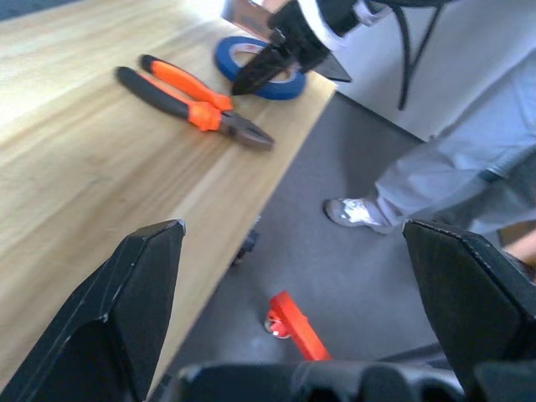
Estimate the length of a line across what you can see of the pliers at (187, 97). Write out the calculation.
Physical span ≈ 15.1 cm
Endpoints: (126, 67), (274, 141)
Apparent span = √((274 − 126)² + (141 − 67)²) = 165 px
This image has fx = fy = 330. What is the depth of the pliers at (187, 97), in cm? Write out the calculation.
Distance = focal length × physical span ÷ apparent span = 330 × 15.1 ÷ 165 = 30.2 cm
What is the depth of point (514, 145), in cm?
77.7
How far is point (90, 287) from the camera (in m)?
0.07
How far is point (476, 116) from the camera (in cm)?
81.1
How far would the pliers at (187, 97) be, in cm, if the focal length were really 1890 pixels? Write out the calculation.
Distance = focal length × physical span ÷ apparent span = 1890 × 15.1 ÷ 165 = 173.0 cm
